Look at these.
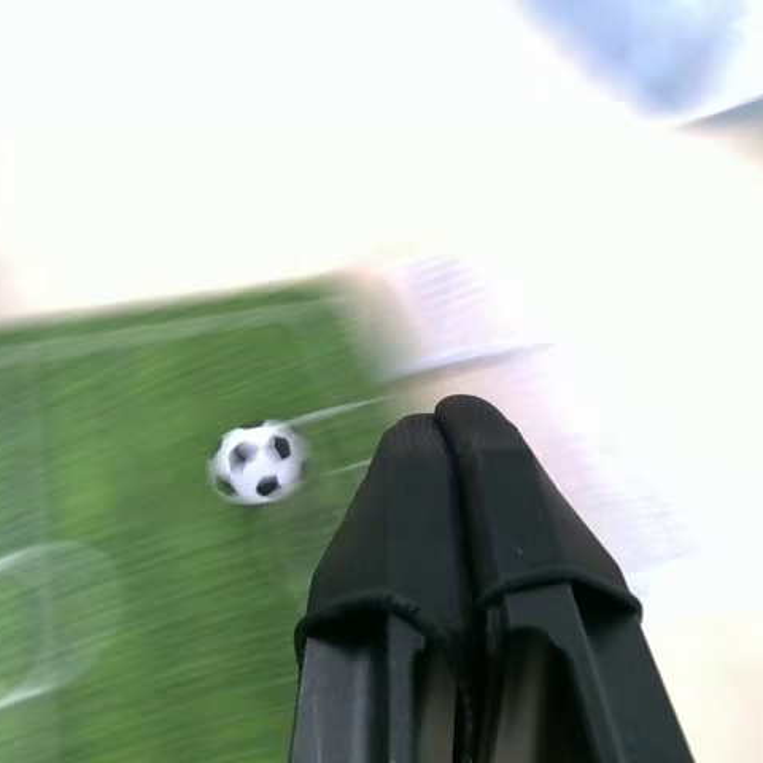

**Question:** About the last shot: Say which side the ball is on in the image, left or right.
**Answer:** left

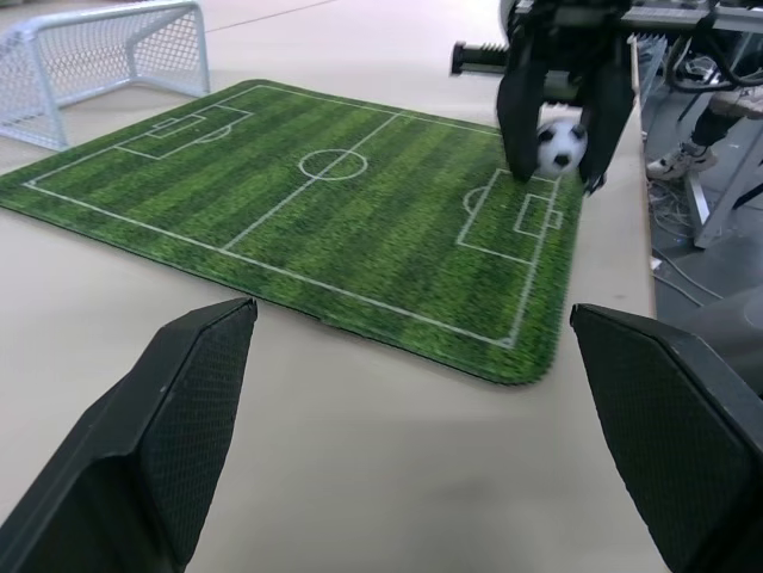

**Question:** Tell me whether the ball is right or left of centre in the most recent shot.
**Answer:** right

